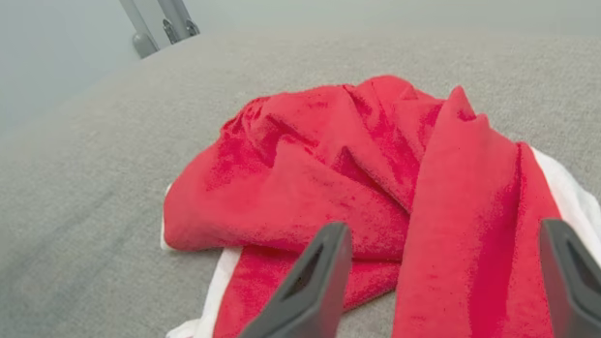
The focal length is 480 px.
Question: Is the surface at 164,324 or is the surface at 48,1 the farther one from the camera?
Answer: the surface at 48,1

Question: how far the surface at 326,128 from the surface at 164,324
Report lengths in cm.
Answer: around 12.8 cm

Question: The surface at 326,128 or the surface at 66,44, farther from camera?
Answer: the surface at 66,44

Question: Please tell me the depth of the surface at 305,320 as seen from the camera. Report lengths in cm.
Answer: around 8.3 cm

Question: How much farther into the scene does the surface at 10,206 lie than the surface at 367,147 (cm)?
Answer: around 19.6 cm

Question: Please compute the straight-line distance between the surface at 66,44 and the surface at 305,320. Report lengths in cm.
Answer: around 118.9 cm

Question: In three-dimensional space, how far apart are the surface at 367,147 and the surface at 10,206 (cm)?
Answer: around 31.6 cm

